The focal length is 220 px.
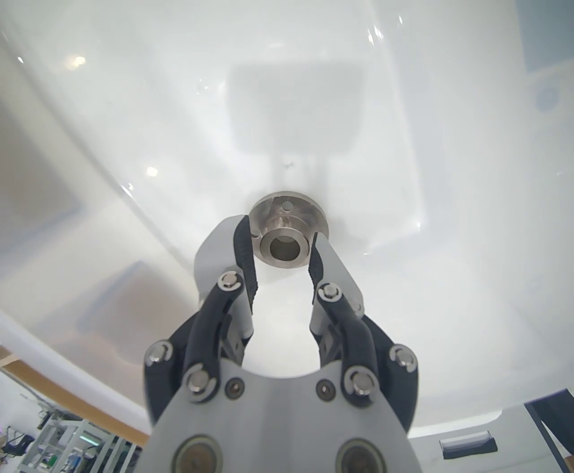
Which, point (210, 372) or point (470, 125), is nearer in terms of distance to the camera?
point (210, 372)

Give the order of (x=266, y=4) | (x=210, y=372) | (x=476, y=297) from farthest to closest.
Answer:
(x=476, y=297) > (x=266, y=4) > (x=210, y=372)

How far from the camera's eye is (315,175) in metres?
0.130

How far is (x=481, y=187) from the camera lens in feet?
0.402

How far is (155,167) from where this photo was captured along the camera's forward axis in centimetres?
13.7

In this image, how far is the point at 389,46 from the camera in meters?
0.095

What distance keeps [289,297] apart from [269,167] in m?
0.109

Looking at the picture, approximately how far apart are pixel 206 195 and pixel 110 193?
0.073 meters

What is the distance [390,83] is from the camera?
102 millimetres

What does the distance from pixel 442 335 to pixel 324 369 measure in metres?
0.203

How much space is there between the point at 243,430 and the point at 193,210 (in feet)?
0.432

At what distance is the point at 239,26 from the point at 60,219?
18.2 centimetres

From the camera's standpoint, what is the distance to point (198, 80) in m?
0.110

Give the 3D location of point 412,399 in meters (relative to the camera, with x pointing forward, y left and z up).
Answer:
(0.060, -0.039, -0.047)

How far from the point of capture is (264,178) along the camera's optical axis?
13.4 cm

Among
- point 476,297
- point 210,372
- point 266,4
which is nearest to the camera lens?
point 210,372

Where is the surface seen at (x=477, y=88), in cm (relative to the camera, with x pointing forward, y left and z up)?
(9.8, -9.9, 7.6)

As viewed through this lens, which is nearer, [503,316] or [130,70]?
[130,70]

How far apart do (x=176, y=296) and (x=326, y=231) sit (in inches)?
5.93

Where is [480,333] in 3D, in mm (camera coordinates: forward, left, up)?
(193, -193, -90)

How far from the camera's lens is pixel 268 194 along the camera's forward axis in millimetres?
139

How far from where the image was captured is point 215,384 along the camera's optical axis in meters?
0.059

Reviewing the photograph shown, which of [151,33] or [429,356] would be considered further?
[429,356]
